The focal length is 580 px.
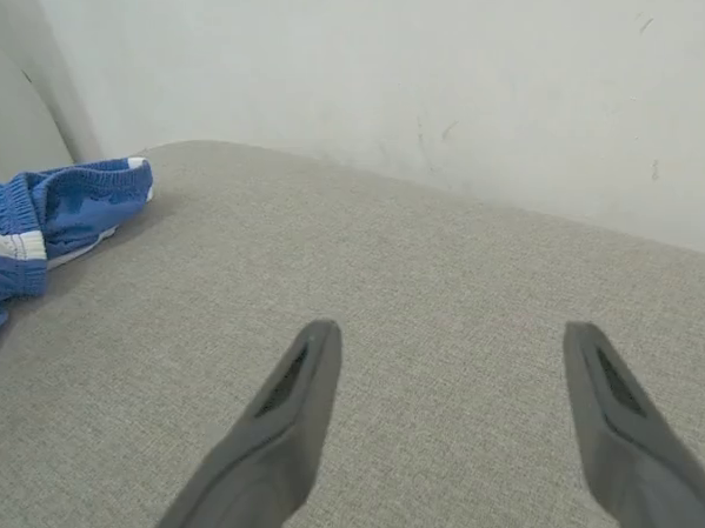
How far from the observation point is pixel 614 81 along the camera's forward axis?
0.486m

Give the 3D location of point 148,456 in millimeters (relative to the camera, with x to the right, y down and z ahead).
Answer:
(-94, 91, 290)

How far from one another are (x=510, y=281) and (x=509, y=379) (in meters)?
0.089

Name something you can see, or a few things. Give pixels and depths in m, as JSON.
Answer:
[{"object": "pale wall", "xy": [589, 18], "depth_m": 0.472}]

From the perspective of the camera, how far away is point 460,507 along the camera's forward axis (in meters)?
0.235

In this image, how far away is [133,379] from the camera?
33.4cm

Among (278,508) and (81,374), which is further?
(81,374)

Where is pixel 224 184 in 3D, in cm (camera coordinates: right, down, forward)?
(-11.3, -7.2, 55.2)

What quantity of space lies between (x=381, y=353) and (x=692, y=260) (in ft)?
0.755

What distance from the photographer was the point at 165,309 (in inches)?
15.10

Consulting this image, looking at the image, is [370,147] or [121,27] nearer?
[370,147]

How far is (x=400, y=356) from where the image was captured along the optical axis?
12.32 inches

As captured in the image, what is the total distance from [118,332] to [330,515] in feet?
0.631

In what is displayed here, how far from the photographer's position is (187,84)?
2.926ft

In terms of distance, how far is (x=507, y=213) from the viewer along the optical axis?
459 millimetres

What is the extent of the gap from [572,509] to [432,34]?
0.491 m

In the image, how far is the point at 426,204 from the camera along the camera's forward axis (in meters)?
0.480

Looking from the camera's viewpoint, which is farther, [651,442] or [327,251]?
[327,251]
